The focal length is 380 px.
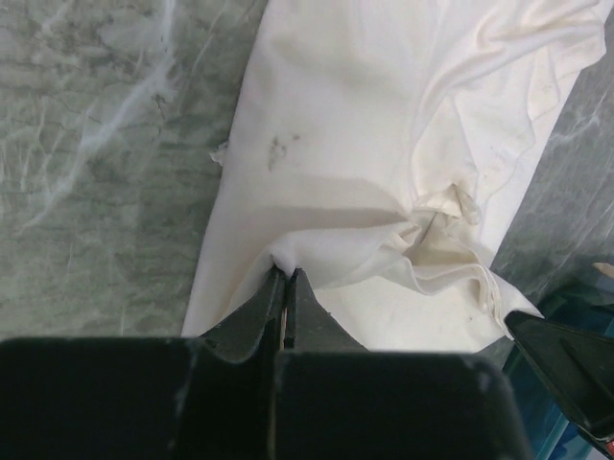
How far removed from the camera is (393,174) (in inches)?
8.69

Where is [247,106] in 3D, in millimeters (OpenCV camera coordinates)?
(-26, -55, 164)

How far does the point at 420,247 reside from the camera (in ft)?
0.85

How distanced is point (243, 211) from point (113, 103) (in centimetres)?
7.1

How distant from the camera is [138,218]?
0.16m

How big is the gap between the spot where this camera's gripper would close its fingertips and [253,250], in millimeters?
51

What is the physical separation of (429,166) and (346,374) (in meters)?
0.22

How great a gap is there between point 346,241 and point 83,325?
0.12 meters

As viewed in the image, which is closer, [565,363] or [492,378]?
[492,378]

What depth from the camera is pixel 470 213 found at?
0.26m

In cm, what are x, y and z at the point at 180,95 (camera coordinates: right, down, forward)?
(-5.1, -5.6, 15.2)

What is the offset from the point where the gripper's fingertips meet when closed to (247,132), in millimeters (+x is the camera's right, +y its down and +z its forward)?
(-20, -62, 19)

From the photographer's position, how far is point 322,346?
7.6 centimetres

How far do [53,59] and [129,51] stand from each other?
0.03 meters

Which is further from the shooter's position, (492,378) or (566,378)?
(566,378)

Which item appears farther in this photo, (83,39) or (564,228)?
(564,228)

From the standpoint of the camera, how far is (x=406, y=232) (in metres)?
0.23

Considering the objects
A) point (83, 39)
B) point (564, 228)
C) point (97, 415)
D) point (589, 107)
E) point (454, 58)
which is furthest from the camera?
point (564, 228)

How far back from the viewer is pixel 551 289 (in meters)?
0.46

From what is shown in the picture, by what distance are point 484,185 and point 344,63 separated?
0.15m

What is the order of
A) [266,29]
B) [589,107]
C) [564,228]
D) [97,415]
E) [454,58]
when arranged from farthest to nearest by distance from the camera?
[564,228] > [589,107] > [454,58] > [266,29] > [97,415]

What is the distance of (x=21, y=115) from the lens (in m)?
0.13

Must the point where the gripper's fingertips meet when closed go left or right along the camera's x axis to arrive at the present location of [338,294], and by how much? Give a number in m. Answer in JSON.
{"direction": "right", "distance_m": 0.026}

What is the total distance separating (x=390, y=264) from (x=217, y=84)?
128mm

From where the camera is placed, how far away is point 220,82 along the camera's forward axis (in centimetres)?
15.8

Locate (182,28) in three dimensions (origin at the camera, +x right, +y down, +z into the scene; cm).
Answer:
(-4.7, -7.9, 14.3)

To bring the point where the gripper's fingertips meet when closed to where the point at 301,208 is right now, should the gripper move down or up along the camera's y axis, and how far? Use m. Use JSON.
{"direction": "up", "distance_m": 0.030}
